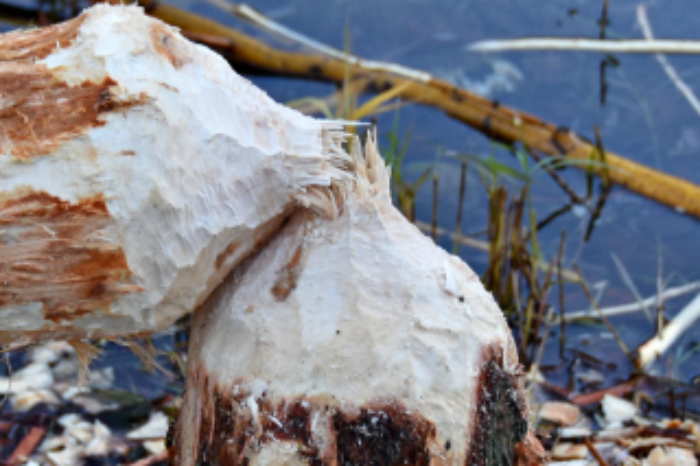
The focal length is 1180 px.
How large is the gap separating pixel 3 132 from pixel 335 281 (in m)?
0.48

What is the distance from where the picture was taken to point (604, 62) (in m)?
4.53

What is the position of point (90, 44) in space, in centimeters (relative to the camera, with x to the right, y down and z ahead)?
(-33, -24, 149)

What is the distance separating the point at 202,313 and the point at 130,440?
140 centimetres

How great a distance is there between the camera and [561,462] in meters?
2.77

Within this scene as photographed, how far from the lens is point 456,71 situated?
14.8ft

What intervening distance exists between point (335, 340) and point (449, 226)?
91.9 inches

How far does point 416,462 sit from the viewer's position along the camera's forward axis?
155cm

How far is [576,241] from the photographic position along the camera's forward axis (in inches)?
154

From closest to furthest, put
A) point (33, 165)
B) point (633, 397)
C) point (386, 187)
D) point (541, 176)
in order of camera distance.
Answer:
1. point (33, 165)
2. point (386, 187)
3. point (633, 397)
4. point (541, 176)

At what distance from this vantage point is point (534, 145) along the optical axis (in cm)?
401

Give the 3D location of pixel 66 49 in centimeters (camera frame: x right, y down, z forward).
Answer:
(-36, -23, 149)

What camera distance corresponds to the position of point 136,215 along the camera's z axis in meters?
1.46

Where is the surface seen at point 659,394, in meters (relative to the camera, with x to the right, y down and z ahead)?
(0.85, 0.45, 3.33)

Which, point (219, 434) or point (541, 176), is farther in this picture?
point (541, 176)

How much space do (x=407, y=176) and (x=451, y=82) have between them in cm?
63

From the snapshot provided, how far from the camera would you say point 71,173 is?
1441 millimetres

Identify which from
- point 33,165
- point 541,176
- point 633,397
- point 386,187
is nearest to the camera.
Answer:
point 33,165

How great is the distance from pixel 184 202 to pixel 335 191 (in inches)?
9.8

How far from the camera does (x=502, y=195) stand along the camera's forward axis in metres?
3.28

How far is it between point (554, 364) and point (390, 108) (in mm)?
1161

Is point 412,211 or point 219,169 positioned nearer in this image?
point 219,169
